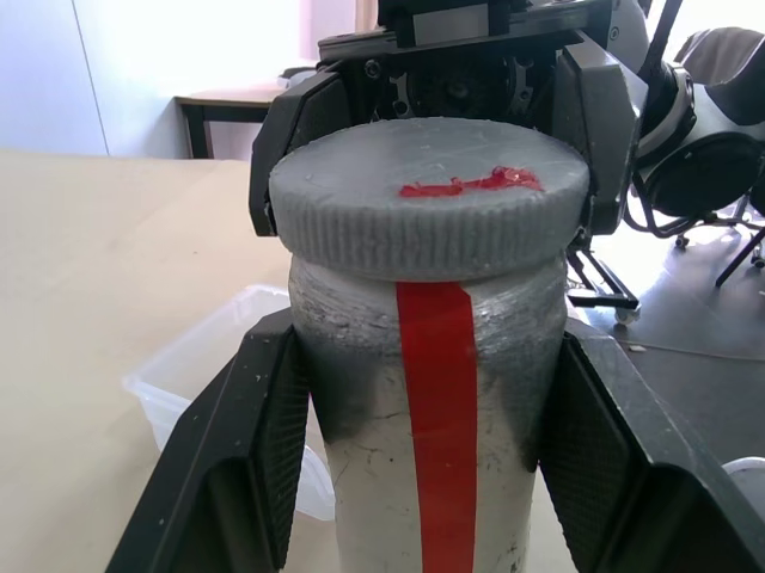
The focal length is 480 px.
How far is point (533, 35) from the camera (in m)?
0.120
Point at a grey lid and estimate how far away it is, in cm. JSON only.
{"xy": [341, 214], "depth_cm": 6.0}
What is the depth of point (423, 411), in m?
0.069
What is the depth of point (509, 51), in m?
0.124
